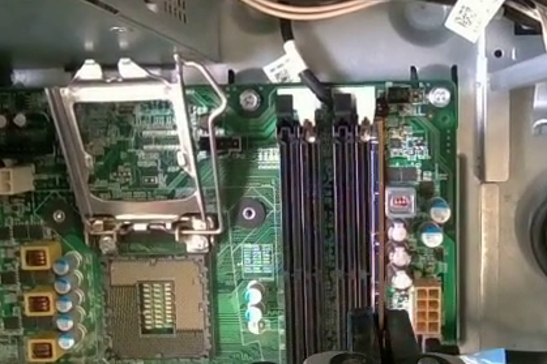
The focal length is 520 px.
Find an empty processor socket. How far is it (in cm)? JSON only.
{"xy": [156, 296], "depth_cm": 20.3}
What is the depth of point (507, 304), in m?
0.220
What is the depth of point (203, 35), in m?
0.184
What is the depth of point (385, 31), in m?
0.206
